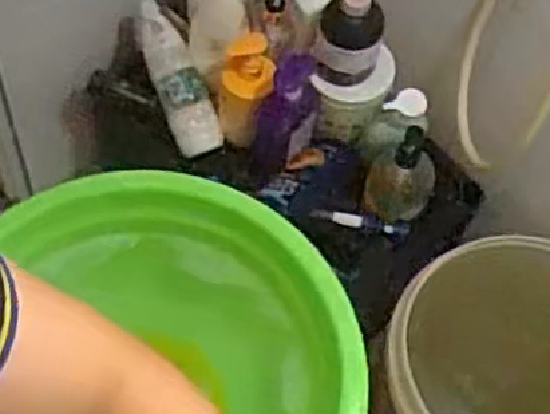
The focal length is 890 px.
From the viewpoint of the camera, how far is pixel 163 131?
1.286m

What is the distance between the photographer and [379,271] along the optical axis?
1.216m

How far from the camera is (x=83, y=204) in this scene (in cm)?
91.3

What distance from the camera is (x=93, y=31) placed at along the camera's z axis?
1.298m

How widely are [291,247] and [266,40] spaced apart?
16.04 inches

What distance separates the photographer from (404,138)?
3.832 feet

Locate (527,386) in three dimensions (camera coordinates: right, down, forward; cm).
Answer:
(35.8, 25.4, 128.6)

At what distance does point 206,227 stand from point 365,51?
1.253 feet

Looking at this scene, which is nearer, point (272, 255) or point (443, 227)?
point (272, 255)

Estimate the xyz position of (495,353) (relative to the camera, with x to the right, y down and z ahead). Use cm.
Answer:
(31.5, 20.8, 129.3)

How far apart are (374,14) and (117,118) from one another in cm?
42.7

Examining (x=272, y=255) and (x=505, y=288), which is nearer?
(x=272, y=255)

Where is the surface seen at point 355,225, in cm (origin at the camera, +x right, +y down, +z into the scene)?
(11.0, 2.6, 122.3)

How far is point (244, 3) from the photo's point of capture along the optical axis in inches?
48.22

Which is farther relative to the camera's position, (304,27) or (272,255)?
(304,27)

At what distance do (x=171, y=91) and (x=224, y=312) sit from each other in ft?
1.474

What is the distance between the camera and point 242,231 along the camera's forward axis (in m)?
0.879

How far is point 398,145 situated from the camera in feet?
3.857

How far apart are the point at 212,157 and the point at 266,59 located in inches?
6.66

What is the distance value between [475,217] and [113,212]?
52.3cm

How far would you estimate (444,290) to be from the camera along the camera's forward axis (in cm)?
129.3
